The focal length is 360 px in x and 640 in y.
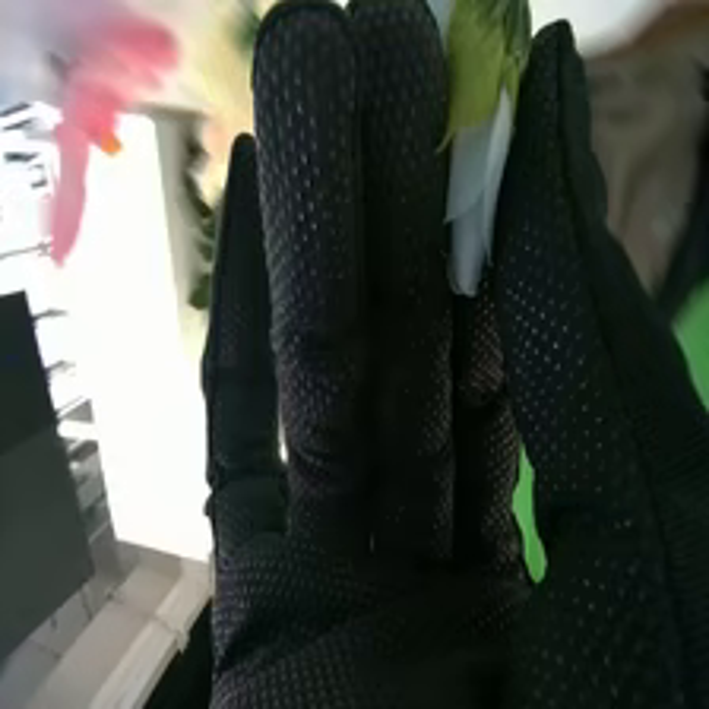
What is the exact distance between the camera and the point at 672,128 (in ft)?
2.01

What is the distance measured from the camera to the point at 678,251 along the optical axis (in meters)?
0.65

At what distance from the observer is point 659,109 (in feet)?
2.00

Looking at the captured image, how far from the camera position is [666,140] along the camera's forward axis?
61.9 cm

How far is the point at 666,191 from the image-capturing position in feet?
2.08

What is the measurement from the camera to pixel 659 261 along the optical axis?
2.166ft

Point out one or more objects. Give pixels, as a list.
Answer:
- pink flower (109, 96)

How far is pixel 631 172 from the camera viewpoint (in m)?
0.64
